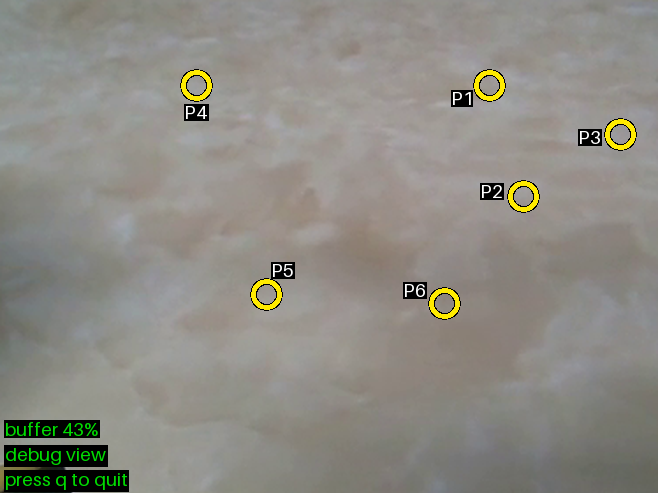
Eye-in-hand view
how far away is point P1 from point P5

Somewhere around 14.8 cm.

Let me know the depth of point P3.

That's 27.7 cm.

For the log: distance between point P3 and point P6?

About 11.4 cm.

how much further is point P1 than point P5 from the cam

Roughly 6.4 cm farther from the camera.

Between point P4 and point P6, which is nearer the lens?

That's point P6.

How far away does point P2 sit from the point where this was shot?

I'd estimate 26.2 cm.

